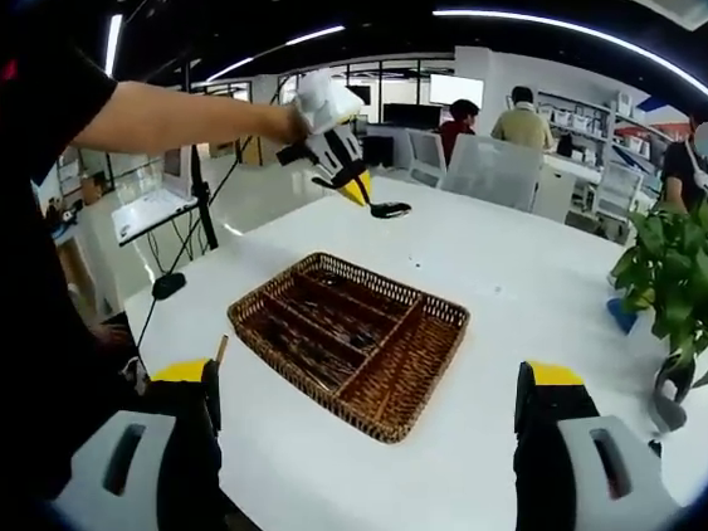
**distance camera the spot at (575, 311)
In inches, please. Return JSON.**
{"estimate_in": 18}

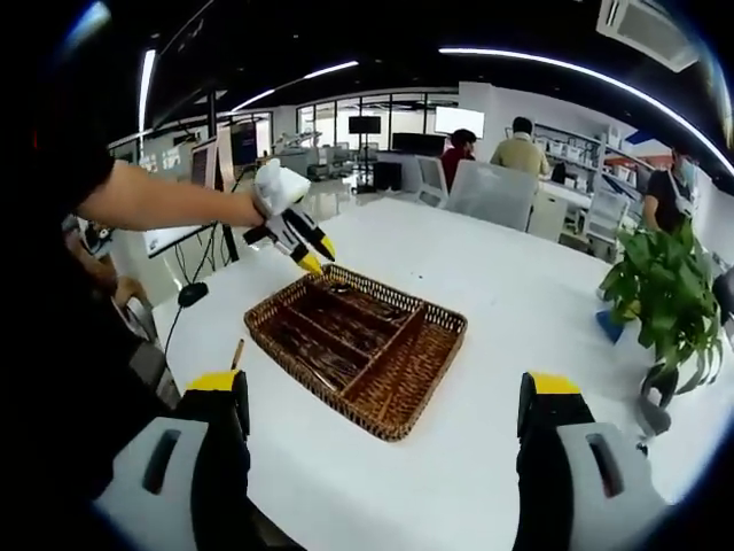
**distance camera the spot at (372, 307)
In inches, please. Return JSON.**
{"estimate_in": 20}

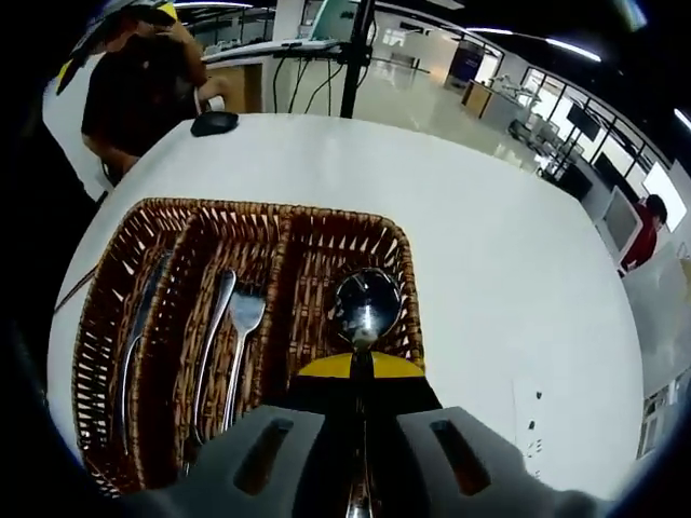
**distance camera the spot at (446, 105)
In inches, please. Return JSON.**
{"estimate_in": 146}

